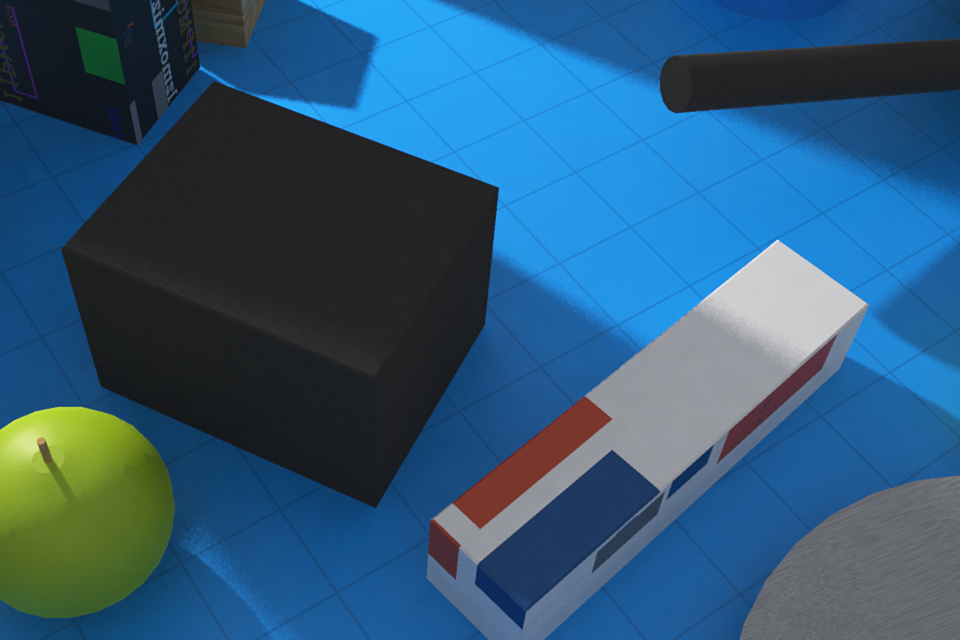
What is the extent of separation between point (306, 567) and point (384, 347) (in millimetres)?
88

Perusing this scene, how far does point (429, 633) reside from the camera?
1.385 ft

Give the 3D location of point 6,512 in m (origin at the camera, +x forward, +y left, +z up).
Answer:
(0.377, 0.138, -0.056)

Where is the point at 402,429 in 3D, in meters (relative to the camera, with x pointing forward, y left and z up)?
(0.443, 0.026, -0.037)

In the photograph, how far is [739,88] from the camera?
1.636 feet

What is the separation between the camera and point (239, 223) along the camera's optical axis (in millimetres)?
424

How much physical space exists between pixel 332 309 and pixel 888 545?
201mm

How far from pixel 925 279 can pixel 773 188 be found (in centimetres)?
7.4

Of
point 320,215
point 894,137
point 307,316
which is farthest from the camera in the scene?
point 894,137

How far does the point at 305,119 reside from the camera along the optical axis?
456mm

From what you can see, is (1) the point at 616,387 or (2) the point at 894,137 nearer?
(1) the point at 616,387

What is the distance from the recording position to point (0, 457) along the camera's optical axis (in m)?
0.387

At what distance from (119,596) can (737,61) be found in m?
0.297

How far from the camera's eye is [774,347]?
0.453 metres

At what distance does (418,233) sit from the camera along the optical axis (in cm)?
42.6

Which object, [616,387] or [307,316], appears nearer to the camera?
[307,316]

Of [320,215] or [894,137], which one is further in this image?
[894,137]

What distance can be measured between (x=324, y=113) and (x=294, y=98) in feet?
0.054

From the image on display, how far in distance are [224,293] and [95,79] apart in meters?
0.170

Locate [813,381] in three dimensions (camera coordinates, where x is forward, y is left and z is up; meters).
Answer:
(0.479, -0.123, -0.023)

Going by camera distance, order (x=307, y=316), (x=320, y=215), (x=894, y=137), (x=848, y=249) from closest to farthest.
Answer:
(x=307, y=316)
(x=320, y=215)
(x=848, y=249)
(x=894, y=137)

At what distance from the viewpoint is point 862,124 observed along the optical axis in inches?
23.14

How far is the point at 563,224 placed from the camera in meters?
0.538
